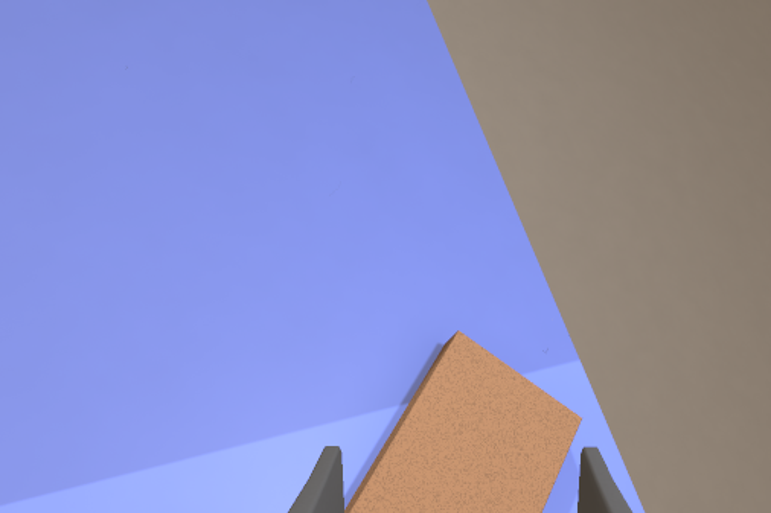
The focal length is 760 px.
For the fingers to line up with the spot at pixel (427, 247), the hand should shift 2.8 cm left.
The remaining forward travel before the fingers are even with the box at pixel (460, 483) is 29.5 cm.
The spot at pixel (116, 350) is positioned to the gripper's left.
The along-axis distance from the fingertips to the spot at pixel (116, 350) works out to 29.3 cm.
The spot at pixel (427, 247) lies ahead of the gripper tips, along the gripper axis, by 43.7 cm.
